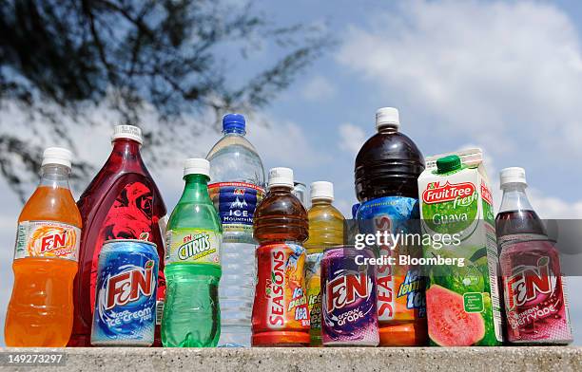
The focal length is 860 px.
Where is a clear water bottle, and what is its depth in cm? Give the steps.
Location: (237, 226)
Edge pixels: (235, 114), (237, 345)
Size in pixels = sqrt((237 - 235)**2 + (345 - 114)**2) = 231 px
Real size ~ 32.8 cm
Distance from the camera = focal length * real size / size in pixels = 860 * 32.8 / 231 = 122.1 cm
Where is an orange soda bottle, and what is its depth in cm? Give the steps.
Location: (46, 259)
Edge pixels: (34, 344), (57, 147)
Size in pixels = sqrt((57 - 34)**2 + (344 - 147)**2) = 198 px
Real size ~ 23.4 cm
Distance from the camera = focal length * real size / size in pixels = 860 * 23.4 / 198 = 101.6 cm
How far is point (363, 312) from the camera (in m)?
0.973
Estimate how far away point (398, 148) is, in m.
1.138
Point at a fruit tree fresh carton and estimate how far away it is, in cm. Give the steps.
Location: (470, 248)
Edge pixels: (453, 153), (468, 344)
Size in pixels = sqrt((468 - 453)**2 + (344 - 153)**2) = 192 px
Real size ~ 22.6 cm
Distance from the camera = focal length * real size / size in pixels = 860 * 22.6 / 192 = 101.2 cm
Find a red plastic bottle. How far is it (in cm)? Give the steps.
Location: (116, 218)
Edge pixels: (87, 345), (137, 127)
Size in pixels = sqrt((137 - 87)**2 + (345 - 127)**2) = 224 px
Real size ~ 28.1 cm
Distance from the camera = focal length * real size / size in pixels = 860 * 28.1 / 224 = 107.9 cm
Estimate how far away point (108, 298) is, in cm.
96.1
